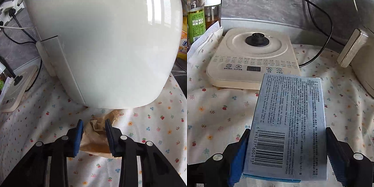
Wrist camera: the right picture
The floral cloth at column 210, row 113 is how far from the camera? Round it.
Approximately 7 in.

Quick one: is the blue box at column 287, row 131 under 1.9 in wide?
No

